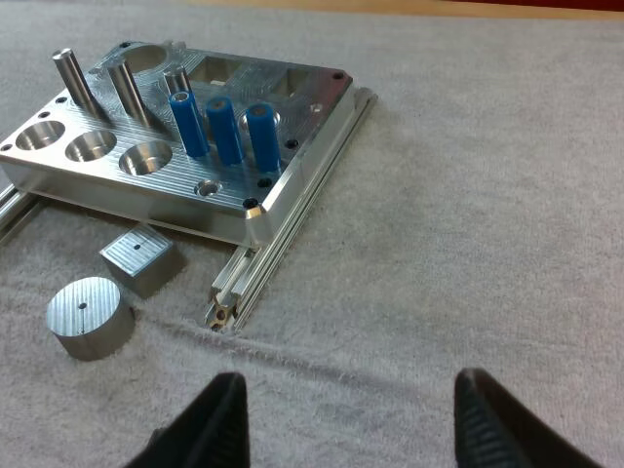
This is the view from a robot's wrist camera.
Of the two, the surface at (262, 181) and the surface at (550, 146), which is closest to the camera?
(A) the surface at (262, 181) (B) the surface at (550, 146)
A
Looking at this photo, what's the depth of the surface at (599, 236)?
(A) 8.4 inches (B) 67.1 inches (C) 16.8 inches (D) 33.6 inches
C
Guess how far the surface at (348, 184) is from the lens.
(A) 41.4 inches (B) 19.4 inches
B
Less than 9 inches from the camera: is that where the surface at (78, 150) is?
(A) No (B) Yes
A
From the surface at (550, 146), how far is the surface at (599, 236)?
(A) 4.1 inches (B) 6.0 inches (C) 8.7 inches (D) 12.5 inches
A
